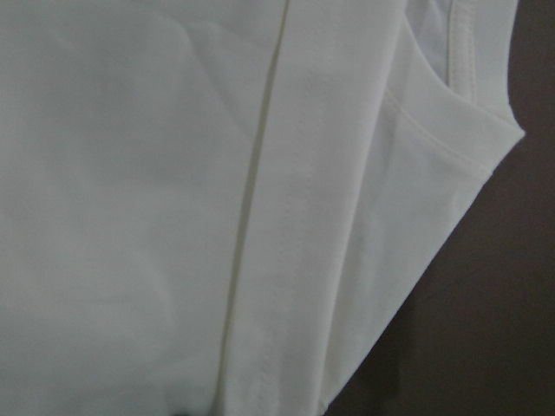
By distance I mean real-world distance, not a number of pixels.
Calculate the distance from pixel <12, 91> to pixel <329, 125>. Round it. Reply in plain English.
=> About 4 inches.
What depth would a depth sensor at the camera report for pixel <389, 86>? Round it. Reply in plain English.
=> Maybe 6 inches.
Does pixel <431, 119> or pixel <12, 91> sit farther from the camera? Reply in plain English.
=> Pixel <431, 119> is the more distant one.
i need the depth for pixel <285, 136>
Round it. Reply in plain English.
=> Looks like 6 inches.
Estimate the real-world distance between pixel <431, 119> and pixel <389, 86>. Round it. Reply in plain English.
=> Close to 1 inch.
